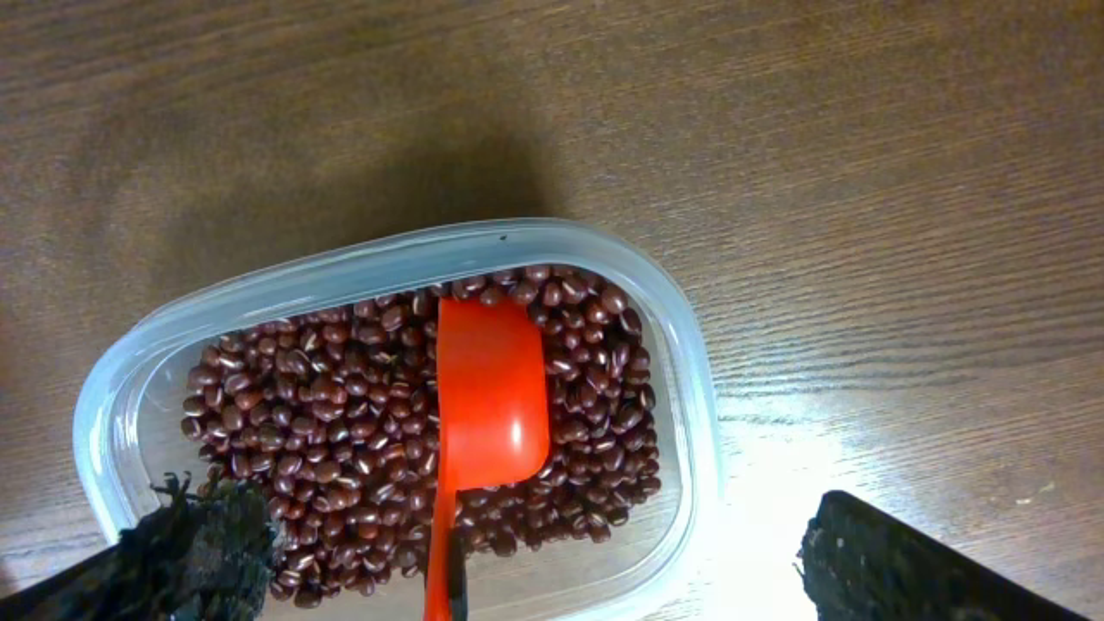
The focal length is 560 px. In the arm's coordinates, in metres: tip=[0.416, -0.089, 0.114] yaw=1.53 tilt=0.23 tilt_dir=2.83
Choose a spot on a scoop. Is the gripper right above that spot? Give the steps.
Scoop: pixel (492, 397)
Going straight down, the gripper lands at: (534, 394)
Error right in the image ≈ -0.011 m
Error up in the image ≈ 0.001 m
Image right, in the arm's axes = (cos(yaw), sin(yaw)) = (cos(1.53), sin(1.53)) = (0.041, 0.999)
Image up, in the arm's axes = (-sin(yaw), cos(yaw)) = (-0.999, 0.041)
Move = error right × image right + error up × image up = -0.011 × (0.041, 0.999) + 0.001 × (-0.999, 0.041) = (-0.001, -0.011) m
New position = tip + move = (0.416, -0.089) + (-0.001, -0.011) = (0.415, -0.100) m
Length of the move = √((-0.001)² + (-0.011)²) = 0.011 m
Lined up (within 0.02 m)? 0.011 < 0.02, so yes
